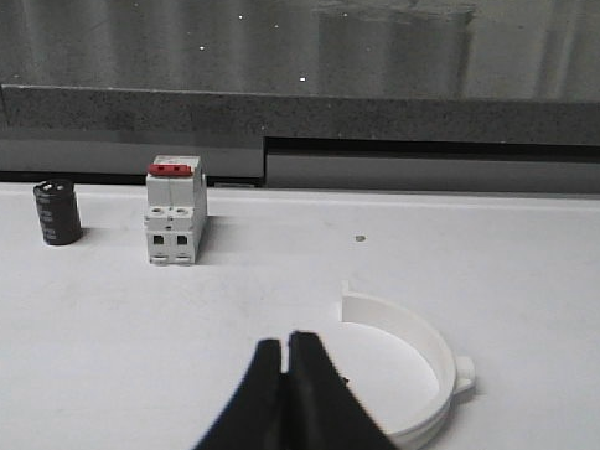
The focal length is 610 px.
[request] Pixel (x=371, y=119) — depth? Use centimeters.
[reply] 54 cm
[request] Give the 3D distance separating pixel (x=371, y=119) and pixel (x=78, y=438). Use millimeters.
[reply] 349 mm
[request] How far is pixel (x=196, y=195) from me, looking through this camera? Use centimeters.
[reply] 47 cm
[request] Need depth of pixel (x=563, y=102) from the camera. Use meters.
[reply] 0.53 m
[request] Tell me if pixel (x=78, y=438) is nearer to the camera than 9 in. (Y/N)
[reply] N
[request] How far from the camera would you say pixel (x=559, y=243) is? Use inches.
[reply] 20 in
